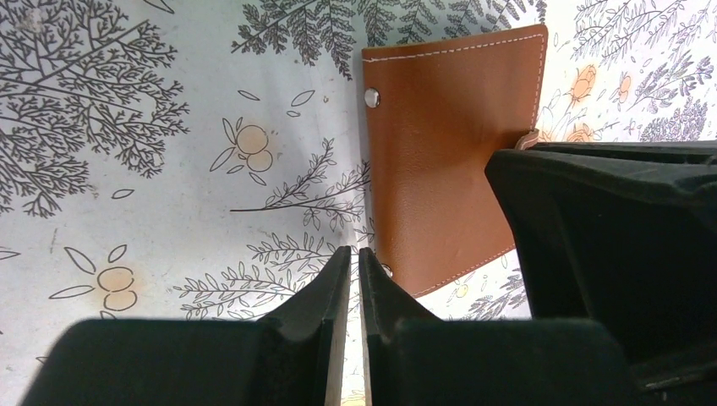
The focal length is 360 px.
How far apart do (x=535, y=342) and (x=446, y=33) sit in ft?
0.448

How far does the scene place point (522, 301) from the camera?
254 mm

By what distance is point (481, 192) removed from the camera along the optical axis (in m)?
0.164

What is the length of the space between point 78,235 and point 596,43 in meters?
0.243

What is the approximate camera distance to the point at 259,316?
14.5cm

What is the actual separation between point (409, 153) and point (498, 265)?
0.394 feet

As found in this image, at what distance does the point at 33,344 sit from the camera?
10.8 centimetres

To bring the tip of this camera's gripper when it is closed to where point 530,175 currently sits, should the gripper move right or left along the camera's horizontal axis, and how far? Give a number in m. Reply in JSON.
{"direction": "right", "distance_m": 0.055}

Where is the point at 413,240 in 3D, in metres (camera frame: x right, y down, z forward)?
(0.022, 0.014, 0.155)

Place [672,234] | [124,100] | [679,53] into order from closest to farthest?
[672,234], [124,100], [679,53]

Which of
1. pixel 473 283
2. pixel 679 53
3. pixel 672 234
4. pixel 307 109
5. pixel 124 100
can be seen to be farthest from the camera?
pixel 679 53

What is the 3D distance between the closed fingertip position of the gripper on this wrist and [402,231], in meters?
0.022

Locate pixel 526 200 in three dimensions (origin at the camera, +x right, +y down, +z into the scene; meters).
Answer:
(0.054, -0.002, 0.118)

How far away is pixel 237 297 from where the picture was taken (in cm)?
13.7

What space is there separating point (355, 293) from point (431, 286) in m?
0.087

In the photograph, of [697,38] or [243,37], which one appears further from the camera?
[697,38]

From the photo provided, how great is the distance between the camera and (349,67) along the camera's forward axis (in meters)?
0.126

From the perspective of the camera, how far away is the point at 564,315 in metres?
0.110

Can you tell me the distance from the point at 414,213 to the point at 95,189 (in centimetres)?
10.9

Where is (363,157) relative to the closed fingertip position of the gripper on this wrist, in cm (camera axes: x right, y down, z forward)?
(0.3, -3.8, -0.6)

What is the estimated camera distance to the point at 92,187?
101 mm

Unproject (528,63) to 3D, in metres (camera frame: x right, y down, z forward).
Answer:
(0.069, -0.059, 0.149)

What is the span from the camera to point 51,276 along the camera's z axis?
0.340ft

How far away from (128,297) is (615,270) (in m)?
0.141

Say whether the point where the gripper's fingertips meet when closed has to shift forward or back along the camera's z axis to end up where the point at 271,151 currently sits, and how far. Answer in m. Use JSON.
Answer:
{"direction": "back", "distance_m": 0.026}

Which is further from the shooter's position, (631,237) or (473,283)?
(473,283)
